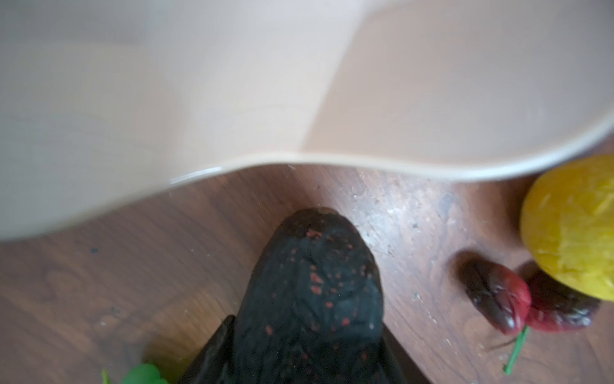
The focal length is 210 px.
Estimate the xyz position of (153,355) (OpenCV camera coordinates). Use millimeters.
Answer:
(-86, 84, 124)

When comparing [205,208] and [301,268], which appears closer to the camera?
[301,268]

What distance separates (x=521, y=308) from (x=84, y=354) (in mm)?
232

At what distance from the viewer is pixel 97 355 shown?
123 millimetres

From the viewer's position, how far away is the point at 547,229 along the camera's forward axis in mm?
92

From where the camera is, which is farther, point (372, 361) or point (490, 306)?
point (490, 306)

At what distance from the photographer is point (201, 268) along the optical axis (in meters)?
0.110

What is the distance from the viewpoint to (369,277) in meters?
0.071

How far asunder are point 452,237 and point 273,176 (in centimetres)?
9.7

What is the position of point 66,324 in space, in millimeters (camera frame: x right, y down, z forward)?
(-128, 64, 117)

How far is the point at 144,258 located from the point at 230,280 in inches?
1.71

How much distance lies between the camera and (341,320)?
6.5 cm

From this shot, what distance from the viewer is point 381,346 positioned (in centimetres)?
7.3

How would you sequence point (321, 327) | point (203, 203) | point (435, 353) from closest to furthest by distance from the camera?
1. point (321, 327)
2. point (203, 203)
3. point (435, 353)

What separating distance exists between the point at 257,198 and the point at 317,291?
0.051 m

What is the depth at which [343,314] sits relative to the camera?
0.214 ft

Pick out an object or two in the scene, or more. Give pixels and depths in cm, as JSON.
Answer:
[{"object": "blackish avocado", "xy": [312, 282], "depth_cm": 6.6}]

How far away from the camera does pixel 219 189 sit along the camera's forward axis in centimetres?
9.9
